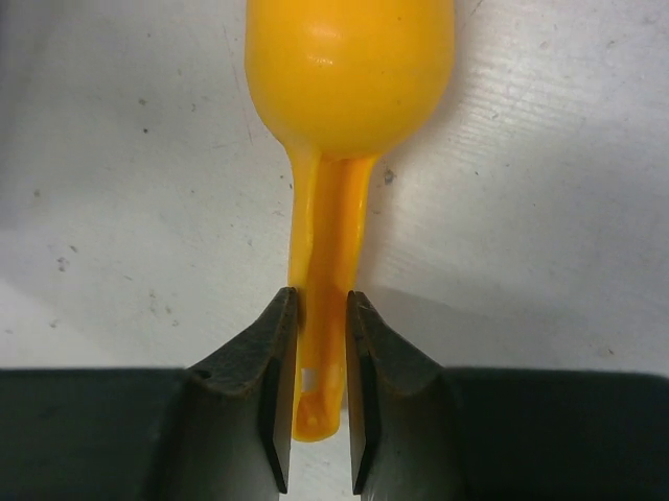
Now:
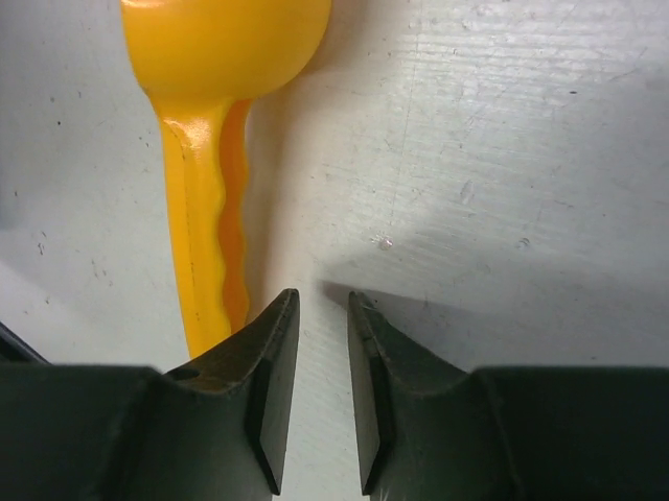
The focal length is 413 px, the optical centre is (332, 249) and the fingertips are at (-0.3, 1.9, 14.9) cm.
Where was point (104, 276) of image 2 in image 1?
[166, 313]
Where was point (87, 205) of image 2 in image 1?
[164, 230]
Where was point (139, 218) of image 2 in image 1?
[247, 261]
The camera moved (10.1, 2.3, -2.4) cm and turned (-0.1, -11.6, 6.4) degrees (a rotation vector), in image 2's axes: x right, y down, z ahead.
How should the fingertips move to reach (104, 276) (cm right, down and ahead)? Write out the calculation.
Same point in image 1: (166, 313)
Lens distortion: small
Without the rotation = (166, 313) rotated by (0.1, 11.6, -6.4) degrees = (264, 321)
Parallax in x = 264 - 104 = 160 px
Pixels from centre = 264 - 332 = -68 px
Depth = (focal length × move right - pixels from centre × move ahead) / parallax = (413 × 10.1 - (-68) × (-2.4)) / 160 = (4171.3 - 163.2) / 160 = 4008.1 / 160 = 25.1 cm
Right of the camera ≈ -14.0 cm
Down from the camera ≈ 1.7 cm
Offset = (right, down, depth) - fingertips = (-14.0, 1.7, 25.1) - (-0.3, 1.9, 14.9) = (-13.7, -0.2, 10.2) cm
Between the fingers? no
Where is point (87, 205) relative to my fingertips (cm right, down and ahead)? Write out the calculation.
Same point in image 1: (164, 230)
Lens distortion: small
Without the rotation = (164, 230) rotated by (0.1, 11.6, -6.4) degrees = (254, 244)
Parallax in x = 254 - 87 = 167 px
Pixels from centre = 254 - 332 = -78 px
Depth = (focal length × move right - pixels from centre × move ahead) / parallax = (413 × 10.1 - (-78) × (-2.4)) / 167 = (4171.3 - 187.2) / 167 = 3984.1 / 167 = 23.9 cm
Right of the camera ≈ -14.4 cm
Down from the camera ≈ -2.6 cm
Offset = (right, down, depth) - fingertips = (-14.4, -2.6, 23.9) - (-0.3, 1.9, 14.9) = (-14.1, -4.5, 9.0) cm
Between the fingers? no
